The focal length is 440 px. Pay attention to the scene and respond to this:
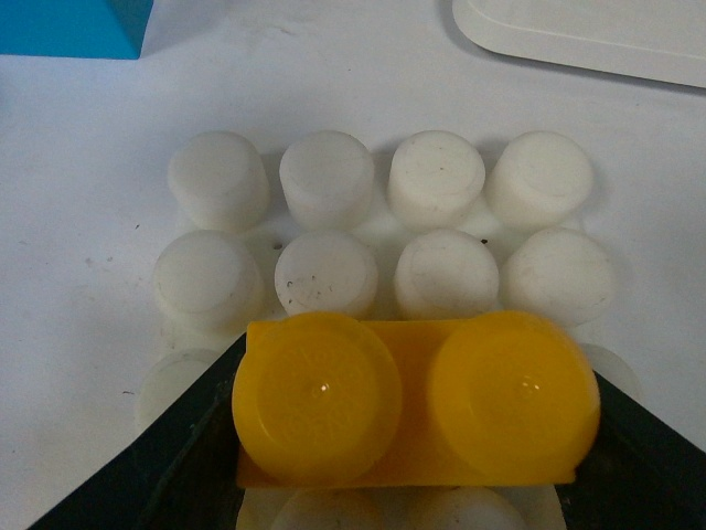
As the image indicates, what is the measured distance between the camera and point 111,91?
0.145m

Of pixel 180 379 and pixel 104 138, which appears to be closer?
pixel 180 379

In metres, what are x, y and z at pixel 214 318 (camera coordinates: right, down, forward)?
(-0.032, 0.011, 0.103)

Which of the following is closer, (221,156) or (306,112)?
(221,156)

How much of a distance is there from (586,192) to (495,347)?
0.235 feet

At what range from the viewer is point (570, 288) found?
106 mm

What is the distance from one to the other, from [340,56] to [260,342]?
0.406ft

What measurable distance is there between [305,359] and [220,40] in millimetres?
137

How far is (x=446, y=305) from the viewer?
0.102 m

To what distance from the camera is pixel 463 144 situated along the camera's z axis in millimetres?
117

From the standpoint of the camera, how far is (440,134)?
118 mm

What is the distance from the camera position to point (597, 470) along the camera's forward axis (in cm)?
7.2

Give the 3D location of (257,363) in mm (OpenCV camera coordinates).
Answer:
(-14, 14, 65)

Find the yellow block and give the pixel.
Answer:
[408, 403]

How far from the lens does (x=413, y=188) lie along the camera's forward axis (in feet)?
0.368

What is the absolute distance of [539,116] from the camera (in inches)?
5.89

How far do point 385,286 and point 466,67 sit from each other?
0.291ft

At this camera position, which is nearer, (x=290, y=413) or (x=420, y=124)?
(x=290, y=413)
